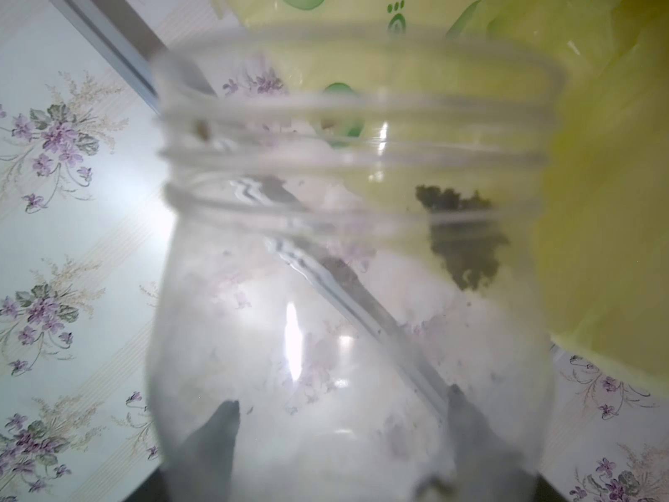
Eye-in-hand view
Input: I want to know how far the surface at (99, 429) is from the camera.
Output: Close to 17.7 inches.
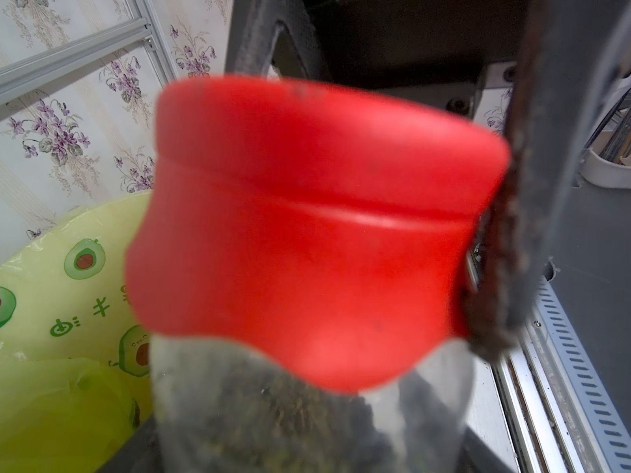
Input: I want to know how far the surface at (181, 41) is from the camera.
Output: Close to 25.2 inches.
